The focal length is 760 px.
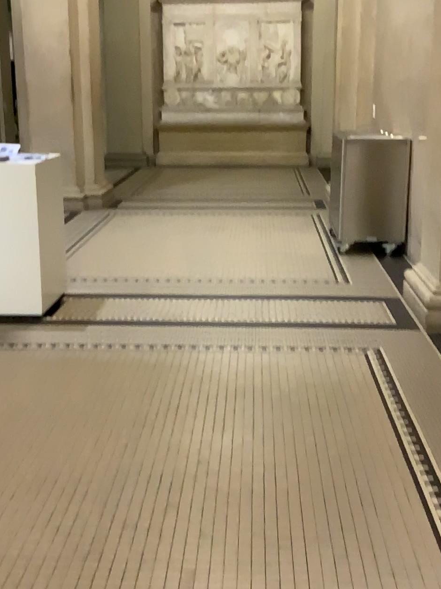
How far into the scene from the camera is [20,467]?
3017 mm

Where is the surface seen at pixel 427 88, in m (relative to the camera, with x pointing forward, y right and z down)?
(4.55, 1.27, -1.26)

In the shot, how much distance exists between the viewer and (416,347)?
14.3ft

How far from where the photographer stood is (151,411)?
139 inches

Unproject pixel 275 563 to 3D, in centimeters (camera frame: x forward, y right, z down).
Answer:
(245, 17, 84)

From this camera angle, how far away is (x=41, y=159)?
15.5ft

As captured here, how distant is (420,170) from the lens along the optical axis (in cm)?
471

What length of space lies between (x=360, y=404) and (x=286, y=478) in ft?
2.61

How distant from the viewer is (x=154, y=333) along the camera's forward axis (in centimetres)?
465

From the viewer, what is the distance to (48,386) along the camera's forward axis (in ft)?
12.4

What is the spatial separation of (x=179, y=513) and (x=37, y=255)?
2473mm

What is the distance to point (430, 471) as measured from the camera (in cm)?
298

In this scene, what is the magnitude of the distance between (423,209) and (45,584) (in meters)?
3.30

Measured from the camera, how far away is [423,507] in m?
2.75

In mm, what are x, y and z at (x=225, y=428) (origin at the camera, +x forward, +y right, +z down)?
(3355, 23, 580)
